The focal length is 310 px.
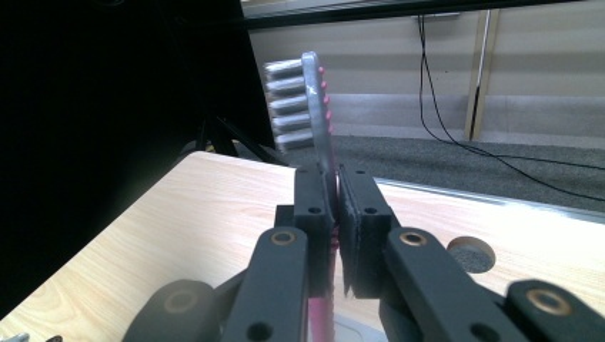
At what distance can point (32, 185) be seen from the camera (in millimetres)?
956

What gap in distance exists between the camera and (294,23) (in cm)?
103.8

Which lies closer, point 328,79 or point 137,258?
point 137,258

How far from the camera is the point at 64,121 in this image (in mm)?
1003

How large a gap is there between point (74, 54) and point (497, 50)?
57.86 inches

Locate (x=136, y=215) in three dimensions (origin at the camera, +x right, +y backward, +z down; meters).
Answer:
(-0.294, -0.548, 0.081)

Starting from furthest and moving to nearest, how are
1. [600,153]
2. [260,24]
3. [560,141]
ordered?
1. [560,141]
2. [600,153]
3. [260,24]

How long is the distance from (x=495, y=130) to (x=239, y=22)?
121.3 cm

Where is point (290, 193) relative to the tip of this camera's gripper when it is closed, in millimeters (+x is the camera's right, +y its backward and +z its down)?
(-27, -388, 30)

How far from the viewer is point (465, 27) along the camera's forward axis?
1133 mm

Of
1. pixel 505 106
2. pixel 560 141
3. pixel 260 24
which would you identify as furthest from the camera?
pixel 505 106

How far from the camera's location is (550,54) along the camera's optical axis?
108.0 centimetres

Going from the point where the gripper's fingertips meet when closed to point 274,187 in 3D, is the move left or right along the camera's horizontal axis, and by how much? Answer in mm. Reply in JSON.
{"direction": "left", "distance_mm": 54}

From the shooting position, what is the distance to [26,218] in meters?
0.957

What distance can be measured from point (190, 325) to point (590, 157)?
5.236 ft

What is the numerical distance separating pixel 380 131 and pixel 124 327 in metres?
1.424

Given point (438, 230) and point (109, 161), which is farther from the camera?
point (109, 161)

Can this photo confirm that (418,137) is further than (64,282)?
Yes

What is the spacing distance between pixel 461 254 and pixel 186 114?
131.0cm

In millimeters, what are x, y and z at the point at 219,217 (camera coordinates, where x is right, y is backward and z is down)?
(-132, -495, 75)

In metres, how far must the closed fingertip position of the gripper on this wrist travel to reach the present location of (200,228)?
0.418

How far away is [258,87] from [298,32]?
0.321m

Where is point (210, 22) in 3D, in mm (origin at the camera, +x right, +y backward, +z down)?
(-355, -1197, -576)

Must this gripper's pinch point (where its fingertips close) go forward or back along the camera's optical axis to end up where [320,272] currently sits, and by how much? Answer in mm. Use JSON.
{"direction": "back", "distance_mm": 30}

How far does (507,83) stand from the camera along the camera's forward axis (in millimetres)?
1198

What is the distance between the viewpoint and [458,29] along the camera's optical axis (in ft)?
3.759

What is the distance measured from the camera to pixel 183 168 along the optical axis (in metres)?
0.630
